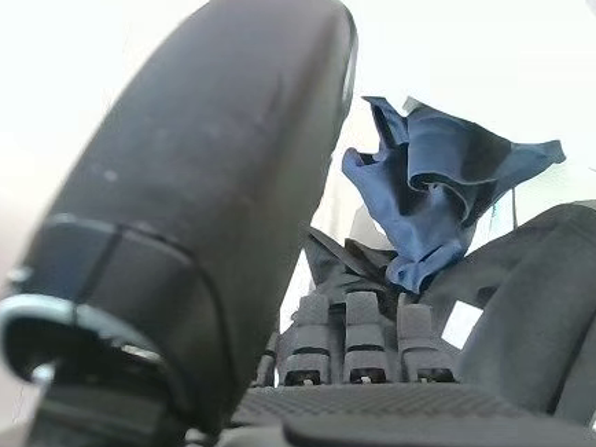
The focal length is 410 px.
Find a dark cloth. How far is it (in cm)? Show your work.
Position in the image: (438, 172)
Endpoints: (417, 292), (463, 122)
Span in the image = sqrt((463 - 417)^2 + (292 - 122)^2) = 176 px
Physical span ≈ 14.8 cm
Depth = focal length * physical span / span in the image = 410 * 14.8 / 176 = 34.5 cm
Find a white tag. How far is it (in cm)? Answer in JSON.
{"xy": [466, 314], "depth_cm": 30.9}
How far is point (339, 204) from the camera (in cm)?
59.1
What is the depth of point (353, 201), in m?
0.567
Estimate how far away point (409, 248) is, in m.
0.387
